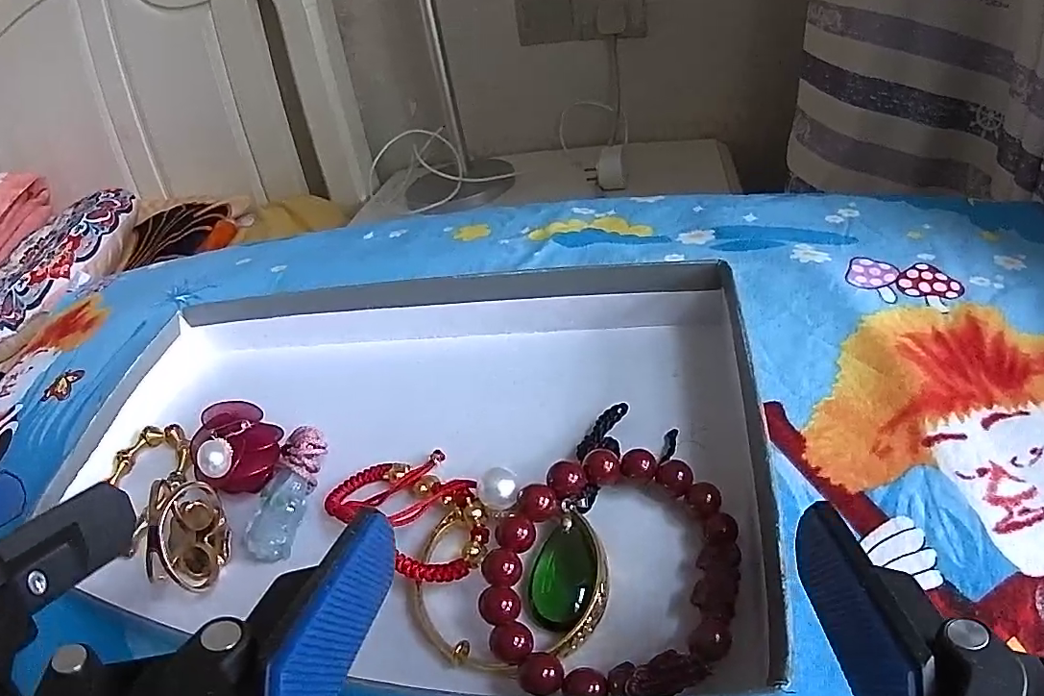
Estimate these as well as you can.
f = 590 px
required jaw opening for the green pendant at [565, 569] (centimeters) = 1.9
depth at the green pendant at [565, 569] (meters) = 0.163
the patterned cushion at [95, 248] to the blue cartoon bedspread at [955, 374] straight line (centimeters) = 94.1
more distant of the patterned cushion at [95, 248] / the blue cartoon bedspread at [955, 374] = patterned cushion
